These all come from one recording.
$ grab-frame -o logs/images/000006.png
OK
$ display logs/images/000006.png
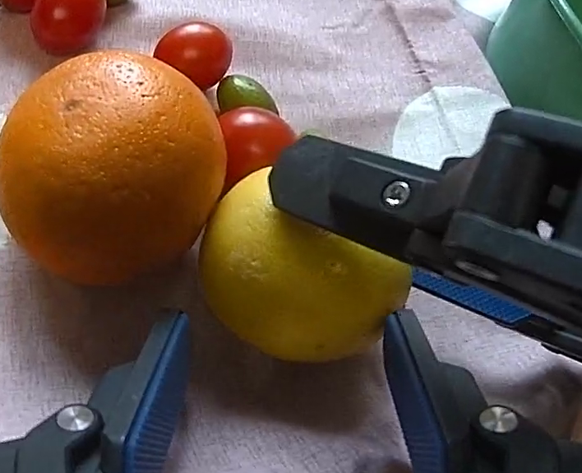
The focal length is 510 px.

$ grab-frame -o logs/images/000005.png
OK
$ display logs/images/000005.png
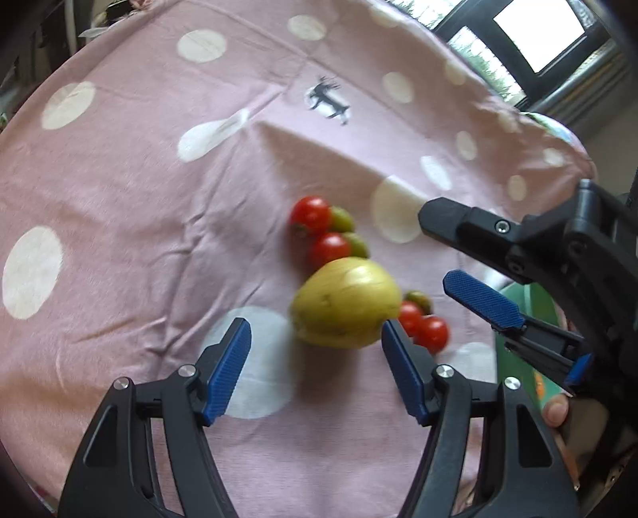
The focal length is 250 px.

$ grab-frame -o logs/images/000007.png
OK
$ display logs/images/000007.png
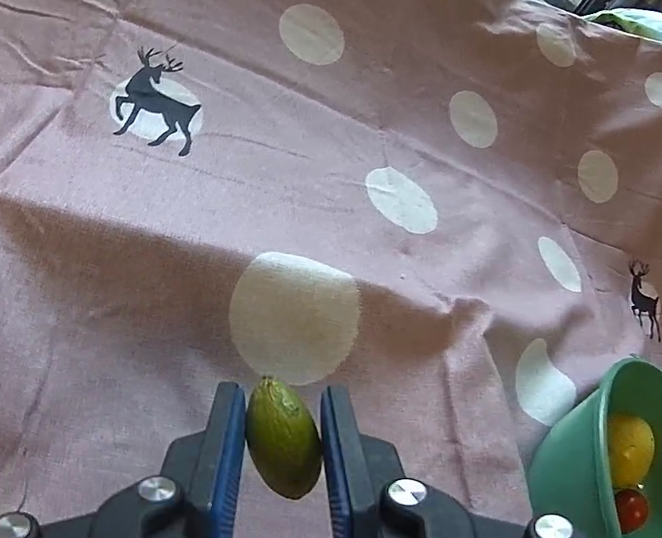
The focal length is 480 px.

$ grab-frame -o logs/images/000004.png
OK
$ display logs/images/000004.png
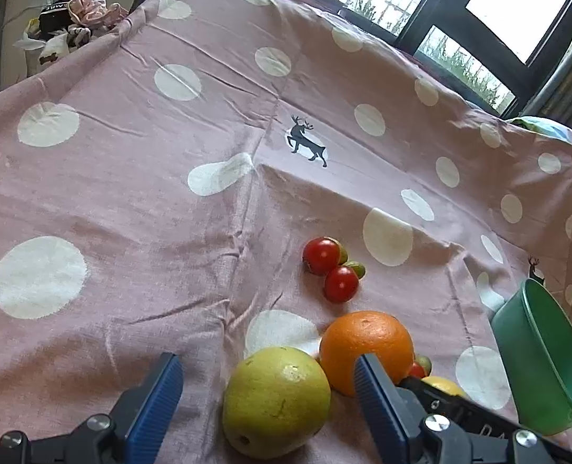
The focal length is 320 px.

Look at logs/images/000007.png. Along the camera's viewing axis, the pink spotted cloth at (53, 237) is 185 millimeters out.
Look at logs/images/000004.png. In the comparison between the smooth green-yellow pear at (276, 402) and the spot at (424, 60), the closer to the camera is the smooth green-yellow pear at (276, 402).
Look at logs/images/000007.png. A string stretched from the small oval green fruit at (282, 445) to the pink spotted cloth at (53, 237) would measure 144 millimeters.
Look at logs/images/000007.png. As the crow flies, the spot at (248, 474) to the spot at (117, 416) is 60 millimeters.
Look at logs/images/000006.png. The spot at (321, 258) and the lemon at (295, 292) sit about 10 millimeters from each other.
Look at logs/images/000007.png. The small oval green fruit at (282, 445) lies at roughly 111 millimeters from the camera.
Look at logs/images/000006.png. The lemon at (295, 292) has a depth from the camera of 112 millimeters.
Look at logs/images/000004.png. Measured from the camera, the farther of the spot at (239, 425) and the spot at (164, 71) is the spot at (164, 71).
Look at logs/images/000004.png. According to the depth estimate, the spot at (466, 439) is 61 millimeters from the camera.
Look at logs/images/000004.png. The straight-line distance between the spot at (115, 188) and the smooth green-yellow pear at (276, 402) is 217 millimeters.
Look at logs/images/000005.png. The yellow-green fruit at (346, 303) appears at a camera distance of 123 millimeters.
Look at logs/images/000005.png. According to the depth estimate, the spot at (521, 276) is 64 millimeters from the camera.
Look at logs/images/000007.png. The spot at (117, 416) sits 175 millimeters from the camera.
